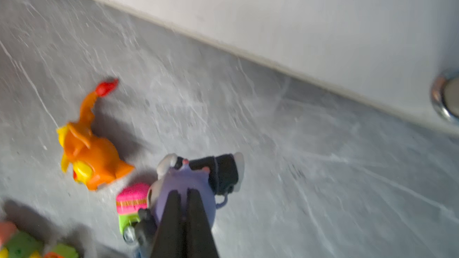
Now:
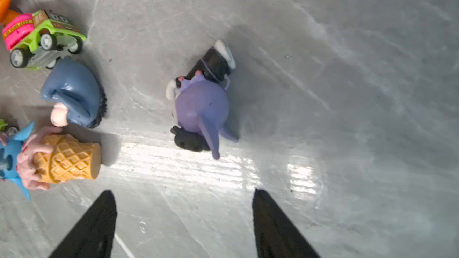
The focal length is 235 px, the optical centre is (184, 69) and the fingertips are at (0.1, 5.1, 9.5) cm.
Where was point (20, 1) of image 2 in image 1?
[130, 157]
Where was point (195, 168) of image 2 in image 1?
out of view
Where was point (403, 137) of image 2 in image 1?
out of view
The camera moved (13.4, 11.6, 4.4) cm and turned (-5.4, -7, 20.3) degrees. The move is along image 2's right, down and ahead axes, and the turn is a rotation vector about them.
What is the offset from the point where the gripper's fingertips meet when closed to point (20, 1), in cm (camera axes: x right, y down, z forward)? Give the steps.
Same point in image 1: (130, 157)
Lens distortion: small
Corrected for the turn = (130, 157) rotated by (5.4, 7, -20.3) degrees = (189, 140)
Disparity in x = 189 - 20 = 169 px
Pixels from centre = 189 - 184 = 5 px
Depth = (focal length * move right - pixels from centre * move ahead) / disparity = (235 * 13.4 - 5 * 4.4) / 169 = (3149 - 22) / 169 = 3127 / 169 = 18.5 cm
Right of the camera ≈ -12.9 cm
Down from the camera ≈ -5.0 cm
Offset = (right, down, depth) - fingertips = (-12.9, -5.0, 18.5) - (0.1, 5.1, 9.5) = (-13.0, -10.1, 9.0) cm
Would the fingertips close on that exact spot? no
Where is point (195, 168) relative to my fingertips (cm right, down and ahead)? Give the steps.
Same point in image 1: out of view, so can't triangulate
Estimated depth ≈ 16.6 cm
Right of the camera ≈ 0.8 cm
Down from the camera ≈ 6.5 cm
Offset = (right, down, depth) - fingertips = (0.8, 6.5, 16.6) - (0.1, 5.1, 9.5) = (0.7, 1.4, 7.1) cm
Would the fingertips close on that exact spot? no
